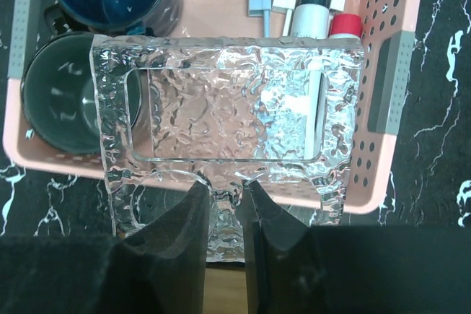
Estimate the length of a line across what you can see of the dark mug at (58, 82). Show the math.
Real span ≈ 8.3 cm
Edges: (55, 37), (63, 150)
Apparent span = √((63 - 55)² + (150 - 37)²) = 113 px
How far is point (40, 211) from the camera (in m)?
0.320
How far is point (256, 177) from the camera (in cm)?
13.3
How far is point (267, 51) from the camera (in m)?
0.116
